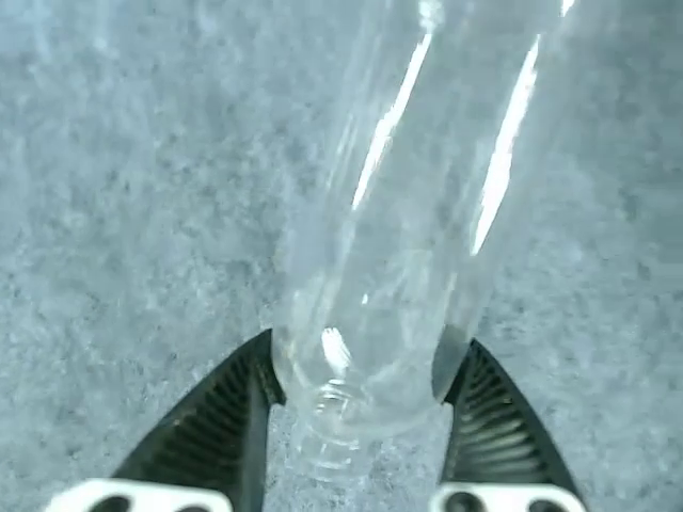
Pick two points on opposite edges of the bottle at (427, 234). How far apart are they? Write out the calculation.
Actual size ≈ 8.2 cm
Edge pixels: (315, 200), (502, 258)
Size in the image = √((502 − 315)² + (258 − 200)²) = 196 px
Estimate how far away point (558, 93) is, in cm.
20.3
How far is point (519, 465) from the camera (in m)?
0.078
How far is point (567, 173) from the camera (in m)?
0.211
